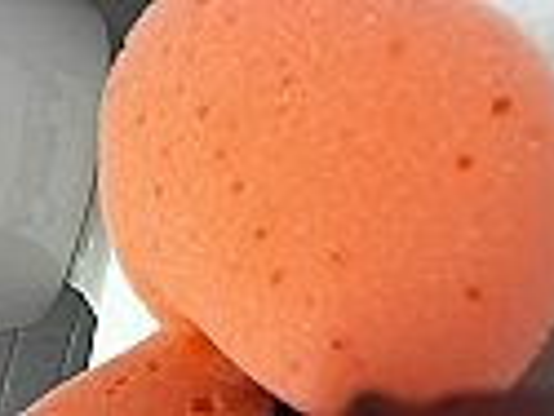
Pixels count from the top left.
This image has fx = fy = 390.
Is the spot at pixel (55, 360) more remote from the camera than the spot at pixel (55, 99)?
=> Yes
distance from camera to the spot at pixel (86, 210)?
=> 371 mm
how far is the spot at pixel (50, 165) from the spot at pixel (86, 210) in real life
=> 56 mm
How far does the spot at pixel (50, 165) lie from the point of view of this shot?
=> 336 mm
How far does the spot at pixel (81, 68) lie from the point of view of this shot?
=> 338 mm
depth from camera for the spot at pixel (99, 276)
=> 369 mm
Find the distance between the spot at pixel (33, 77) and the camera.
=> 316 mm
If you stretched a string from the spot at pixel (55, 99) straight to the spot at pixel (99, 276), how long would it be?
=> 171 mm
